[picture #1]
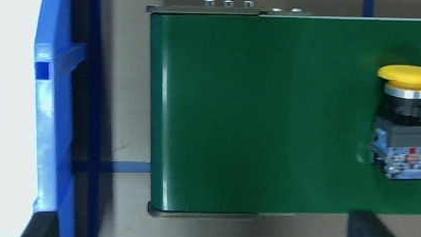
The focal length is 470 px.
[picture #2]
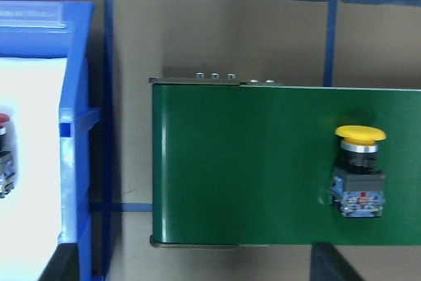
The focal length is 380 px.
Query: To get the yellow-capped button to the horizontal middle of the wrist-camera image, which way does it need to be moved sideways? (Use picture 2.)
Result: Left
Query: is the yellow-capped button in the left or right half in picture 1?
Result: Right
